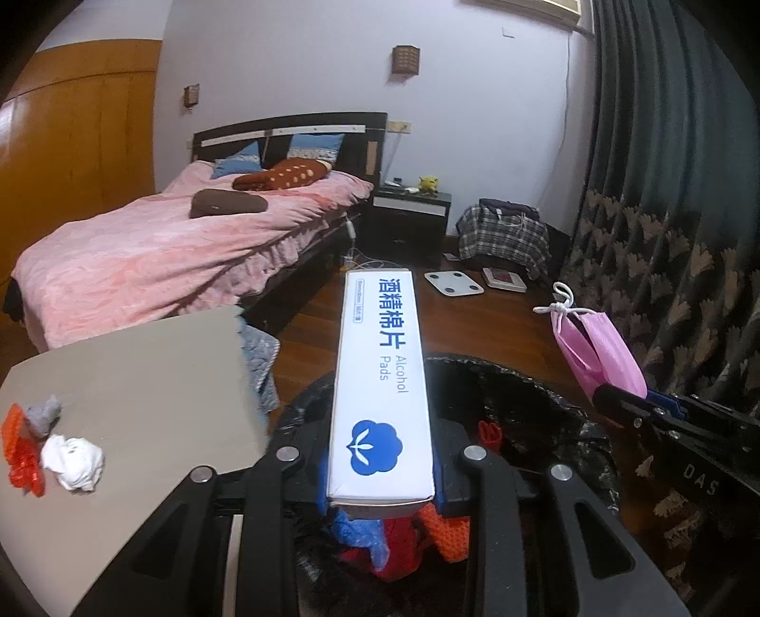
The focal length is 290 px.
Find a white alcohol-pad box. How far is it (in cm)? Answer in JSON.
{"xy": [381, 451], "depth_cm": 7.9}
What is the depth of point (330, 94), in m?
1.682
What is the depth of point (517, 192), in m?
1.766
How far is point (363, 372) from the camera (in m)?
0.099
